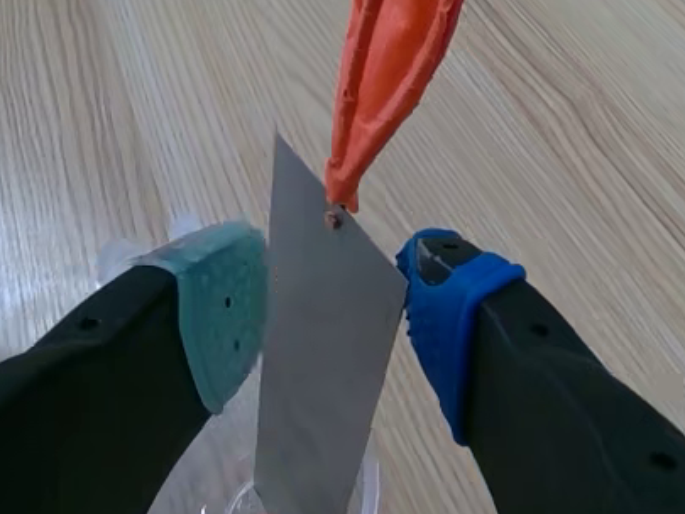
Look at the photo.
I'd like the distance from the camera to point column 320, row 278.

About 0.130 meters

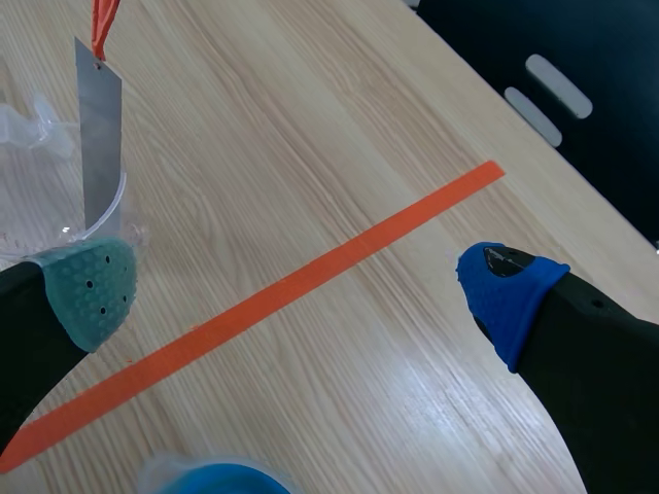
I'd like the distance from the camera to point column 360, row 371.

About 0.288 meters

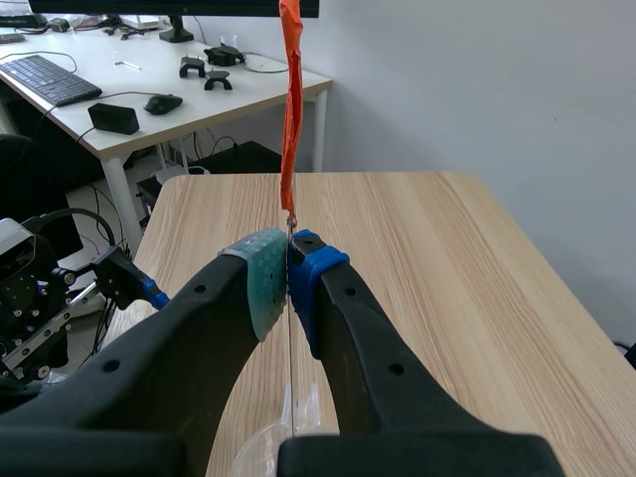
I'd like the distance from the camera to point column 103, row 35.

About 1.622 meters

